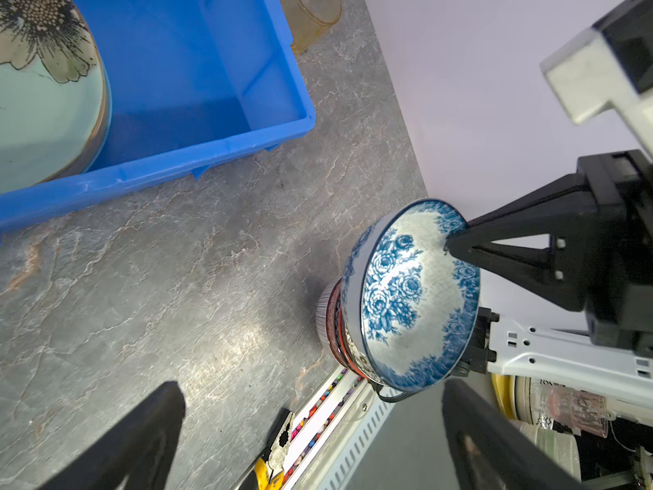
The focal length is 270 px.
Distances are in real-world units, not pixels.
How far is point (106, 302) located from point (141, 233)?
0.204ft

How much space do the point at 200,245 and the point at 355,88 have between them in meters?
0.370

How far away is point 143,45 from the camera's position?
257 mm

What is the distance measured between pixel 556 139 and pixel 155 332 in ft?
2.072

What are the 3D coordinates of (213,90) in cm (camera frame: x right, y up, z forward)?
(-12.8, 16.4, 30.1)

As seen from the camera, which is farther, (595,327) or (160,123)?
(160,123)

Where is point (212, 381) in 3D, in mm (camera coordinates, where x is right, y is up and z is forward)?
(-117, -131, 277)

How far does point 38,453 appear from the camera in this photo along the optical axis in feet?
0.626

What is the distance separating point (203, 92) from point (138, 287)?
0.665 ft

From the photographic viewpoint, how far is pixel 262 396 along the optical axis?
312 millimetres

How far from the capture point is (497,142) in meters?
0.525

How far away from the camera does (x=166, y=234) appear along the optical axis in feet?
0.853

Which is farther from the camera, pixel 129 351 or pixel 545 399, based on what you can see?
pixel 545 399

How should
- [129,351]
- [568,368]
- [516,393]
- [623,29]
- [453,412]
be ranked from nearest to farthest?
1. [453,412]
2. [623,29]
3. [129,351]
4. [568,368]
5. [516,393]

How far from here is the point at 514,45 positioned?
458 mm

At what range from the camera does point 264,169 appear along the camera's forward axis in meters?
0.342

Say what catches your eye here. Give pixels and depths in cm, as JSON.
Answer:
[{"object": "amber tumbler", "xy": [313, 21], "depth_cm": 30.1}]

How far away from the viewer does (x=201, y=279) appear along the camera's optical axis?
0.279 metres
